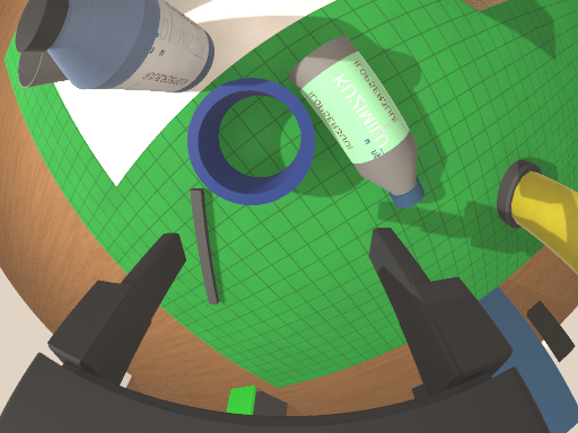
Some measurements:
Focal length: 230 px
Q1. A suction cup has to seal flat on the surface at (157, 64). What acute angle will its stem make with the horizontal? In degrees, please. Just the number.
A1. 0

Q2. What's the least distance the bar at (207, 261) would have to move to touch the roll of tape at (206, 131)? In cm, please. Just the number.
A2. 2.9

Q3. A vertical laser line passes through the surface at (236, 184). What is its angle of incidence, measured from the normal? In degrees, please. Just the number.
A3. 90

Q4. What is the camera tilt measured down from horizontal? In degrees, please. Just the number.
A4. 65

